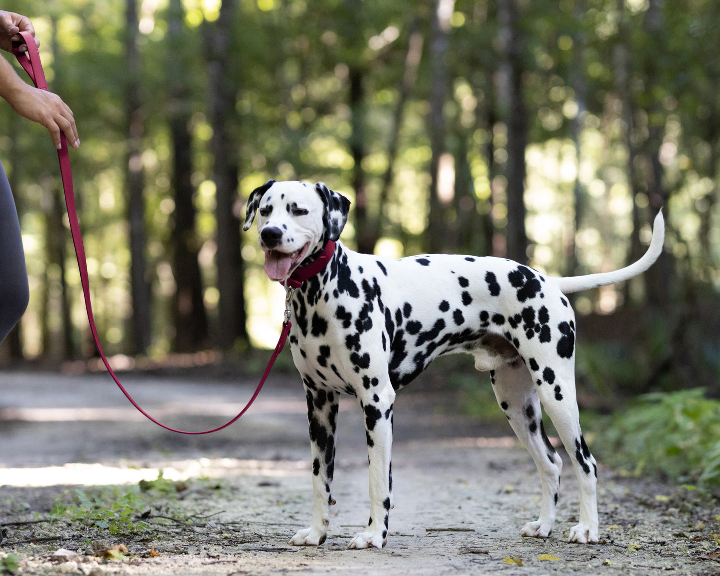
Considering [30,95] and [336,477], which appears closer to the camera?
[30,95]

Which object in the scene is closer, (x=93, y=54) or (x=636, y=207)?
(x=636, y=207)

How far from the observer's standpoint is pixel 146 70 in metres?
25.5

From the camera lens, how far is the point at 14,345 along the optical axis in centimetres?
3023

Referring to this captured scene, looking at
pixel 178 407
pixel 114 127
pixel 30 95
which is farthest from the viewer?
pixel 114 127

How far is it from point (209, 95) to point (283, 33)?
357 centimetres

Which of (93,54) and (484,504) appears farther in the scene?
(93,54)

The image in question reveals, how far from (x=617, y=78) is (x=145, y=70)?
608 inches

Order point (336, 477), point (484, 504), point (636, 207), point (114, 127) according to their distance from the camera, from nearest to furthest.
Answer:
1. point (484, 504)
2. point (336, 477)
3. point (636, 207)
4. point (114, 127)

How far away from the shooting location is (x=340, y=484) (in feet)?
24.2

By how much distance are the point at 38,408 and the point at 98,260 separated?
2733 cm

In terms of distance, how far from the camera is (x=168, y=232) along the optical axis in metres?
34.4

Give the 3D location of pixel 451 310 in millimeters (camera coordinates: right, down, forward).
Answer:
(595, 147, 4871)

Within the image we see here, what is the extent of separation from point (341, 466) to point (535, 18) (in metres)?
11.0

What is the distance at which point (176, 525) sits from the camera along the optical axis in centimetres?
511

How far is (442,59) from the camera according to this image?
816 inches

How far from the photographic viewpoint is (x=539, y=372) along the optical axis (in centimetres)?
488

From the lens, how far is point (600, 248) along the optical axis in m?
42.6

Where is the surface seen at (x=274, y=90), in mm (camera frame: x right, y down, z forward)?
(-2833, -6531, 24797)

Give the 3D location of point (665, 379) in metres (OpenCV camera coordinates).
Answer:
(4.92, 1.47, 12.08)

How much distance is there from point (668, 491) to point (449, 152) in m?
16.2

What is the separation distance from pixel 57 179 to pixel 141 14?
7.36 meters

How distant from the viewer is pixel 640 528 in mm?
5316
